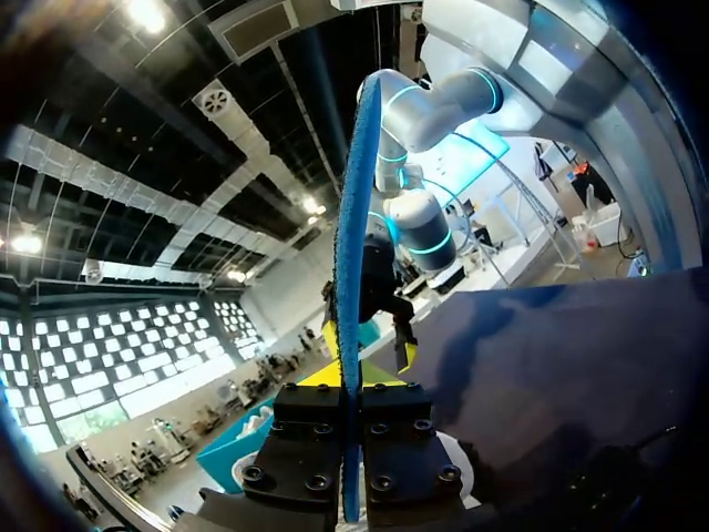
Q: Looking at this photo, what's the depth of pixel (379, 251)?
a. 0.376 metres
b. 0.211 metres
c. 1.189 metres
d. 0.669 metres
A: a. 0.376 metres
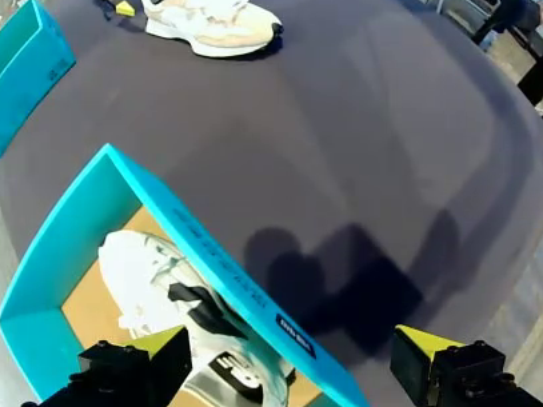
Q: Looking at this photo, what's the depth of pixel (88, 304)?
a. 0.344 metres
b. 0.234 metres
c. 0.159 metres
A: a. 0.344 metres
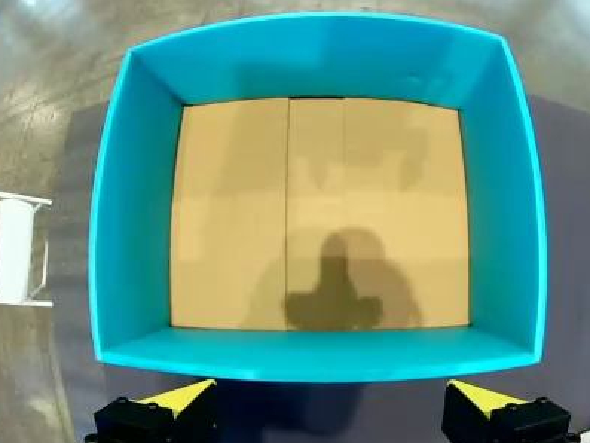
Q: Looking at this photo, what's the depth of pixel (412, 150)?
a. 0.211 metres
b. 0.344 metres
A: b. 0.344 metres
